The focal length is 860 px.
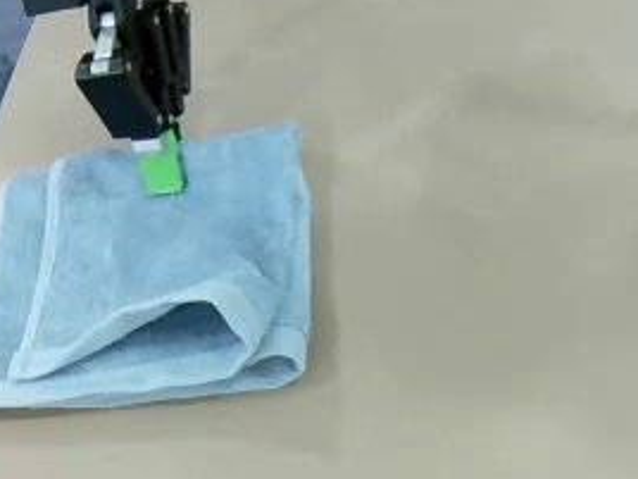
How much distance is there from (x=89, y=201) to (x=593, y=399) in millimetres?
314

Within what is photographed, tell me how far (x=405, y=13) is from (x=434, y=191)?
0.177 meters

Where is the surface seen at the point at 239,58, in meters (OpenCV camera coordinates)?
(-0.056, -0.127, 0.597)

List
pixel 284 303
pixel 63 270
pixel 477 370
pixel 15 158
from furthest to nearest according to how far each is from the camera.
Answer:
pixel 15 158 → pixel 63 270 → pixel 284 303 → pixel 477 370

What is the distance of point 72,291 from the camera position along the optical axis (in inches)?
18.96

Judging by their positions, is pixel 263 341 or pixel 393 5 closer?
pixel 263 341

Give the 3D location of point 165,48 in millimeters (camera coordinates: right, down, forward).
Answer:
(-82, -103, 452)

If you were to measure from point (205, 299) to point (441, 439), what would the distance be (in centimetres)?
13.7

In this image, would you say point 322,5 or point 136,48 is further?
point 322,5

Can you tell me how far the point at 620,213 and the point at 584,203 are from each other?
2.1cm

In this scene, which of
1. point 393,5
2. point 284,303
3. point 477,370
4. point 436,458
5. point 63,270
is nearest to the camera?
point 436,458

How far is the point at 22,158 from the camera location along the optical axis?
1.856ft

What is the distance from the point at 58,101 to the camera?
600 millimetres

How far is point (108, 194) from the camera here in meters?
0.519

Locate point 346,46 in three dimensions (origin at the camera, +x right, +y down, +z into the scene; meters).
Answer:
(0.018, -0.134, 0.591)

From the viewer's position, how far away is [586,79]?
1.770ft

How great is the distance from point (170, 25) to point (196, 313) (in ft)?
0.511

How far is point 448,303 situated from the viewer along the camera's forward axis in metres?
0.442

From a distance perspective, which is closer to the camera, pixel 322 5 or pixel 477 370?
pixel 477 370

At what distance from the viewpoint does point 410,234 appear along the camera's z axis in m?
0.475

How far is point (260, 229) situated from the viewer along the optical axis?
0.489 m

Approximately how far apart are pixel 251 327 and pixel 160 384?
54 millimetres

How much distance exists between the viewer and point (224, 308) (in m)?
0.430
